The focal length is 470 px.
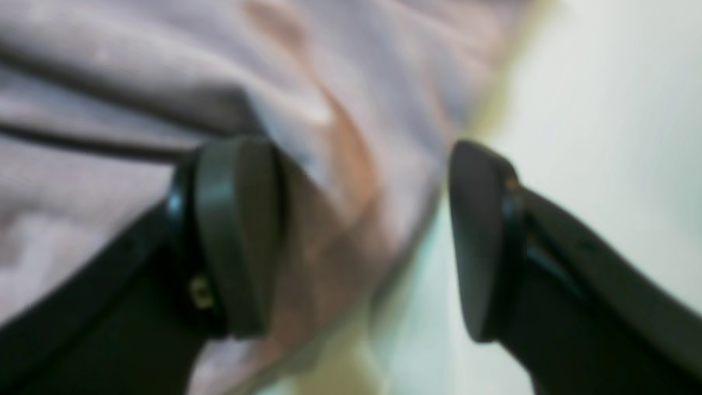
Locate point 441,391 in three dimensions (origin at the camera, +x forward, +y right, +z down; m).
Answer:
(0.120, 0.023, 0.050)

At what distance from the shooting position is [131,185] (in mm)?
113

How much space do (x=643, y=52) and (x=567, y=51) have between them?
21 millimetres

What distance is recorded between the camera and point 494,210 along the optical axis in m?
0.083

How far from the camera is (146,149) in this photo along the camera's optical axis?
11.4 cm

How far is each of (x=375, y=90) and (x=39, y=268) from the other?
0.089 m

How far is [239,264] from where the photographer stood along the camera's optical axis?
0.270 feet

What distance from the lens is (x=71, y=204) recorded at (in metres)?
0.112

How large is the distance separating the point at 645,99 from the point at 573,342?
0.084m

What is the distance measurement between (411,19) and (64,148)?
0.088 meters

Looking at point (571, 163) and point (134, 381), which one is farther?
point (571, 163)

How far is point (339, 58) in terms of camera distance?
0.371 feet

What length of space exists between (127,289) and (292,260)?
0.141 feet

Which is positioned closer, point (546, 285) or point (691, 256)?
point (546, 285)

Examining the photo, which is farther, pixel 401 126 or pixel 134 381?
pixel 401 126

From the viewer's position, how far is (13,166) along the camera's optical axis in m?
0.113

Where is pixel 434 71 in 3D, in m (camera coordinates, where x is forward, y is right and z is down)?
(0.111, 0.020, -0.029)

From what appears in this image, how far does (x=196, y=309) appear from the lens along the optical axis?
0.284ft

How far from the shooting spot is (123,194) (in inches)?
4.42

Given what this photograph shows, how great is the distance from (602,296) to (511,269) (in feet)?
0.063

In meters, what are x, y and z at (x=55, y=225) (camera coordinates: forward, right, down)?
(0.113, -0.069, 0.007)
